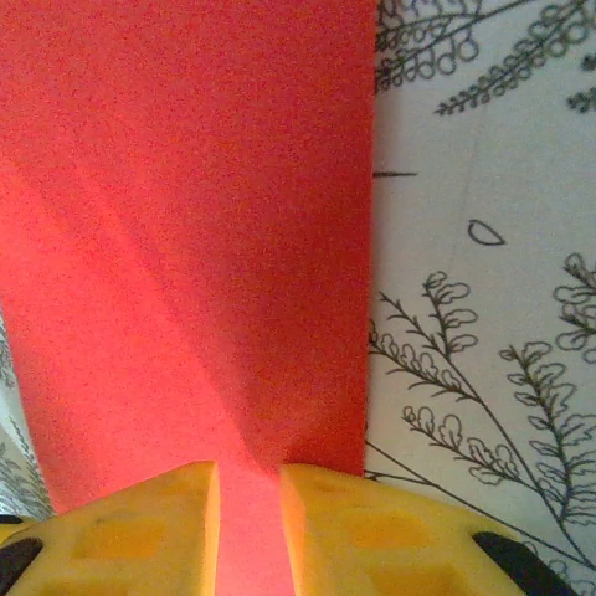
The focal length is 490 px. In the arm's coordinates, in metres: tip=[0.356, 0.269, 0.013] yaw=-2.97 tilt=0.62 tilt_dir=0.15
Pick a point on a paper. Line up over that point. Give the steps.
Paper: at (173, 224)
Going straight down, the gripper lands at: (260, 478)
Gap right in the picture: about -0.016 m
Gap up in the picture: about 0.048 m
Picture right, in the arm's axes = (cos(yaw), sin(yaw)) = (cos(-2.97), sin(-2.97)) = (-0.985, -0.171)
Picture up, in the arm's axes = (-sin(yaw), cos(yaw)) = (0.171, -0.985)
Move = gap right * picture right + gap up * picture up = -0.016 * (-0.985, -0.171) + 0.048 * (0.171, -0.985) = (0.024, -0.045) m
Target = tip + move = (0.356, 0.269) + (0.024, -0.045) = (0.380, 0.224) m
Distance to move = sqrt(0.024^2 + (-0.045)^2) = 0.051 m
Lined up to begin with (within 0.02 m)? 0.051 >= 0.02, so no
